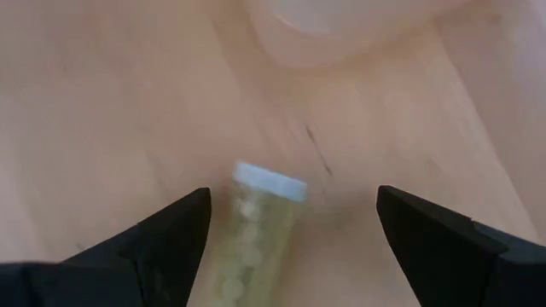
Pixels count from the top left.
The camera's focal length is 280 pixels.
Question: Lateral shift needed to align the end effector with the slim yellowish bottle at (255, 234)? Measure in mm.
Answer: It's 17 millimeters left.

